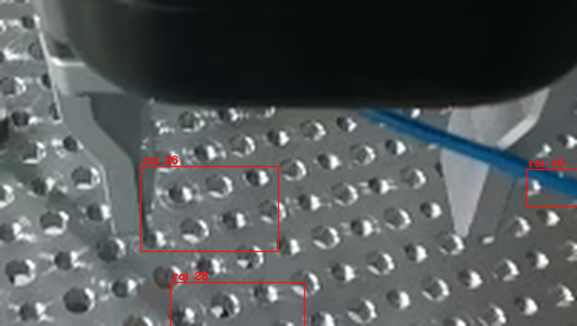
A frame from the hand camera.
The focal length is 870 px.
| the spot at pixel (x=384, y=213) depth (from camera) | 30.4 cm |
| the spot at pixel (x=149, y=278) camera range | 26.8 cm |
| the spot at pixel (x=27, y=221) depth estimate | 26.9 cm |
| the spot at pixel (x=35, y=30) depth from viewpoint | 31.3 cm |
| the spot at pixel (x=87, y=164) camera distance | 28.6 cm |
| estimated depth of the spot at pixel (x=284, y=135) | 31.3 cm |
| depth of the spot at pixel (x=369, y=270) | 28.9 cm |
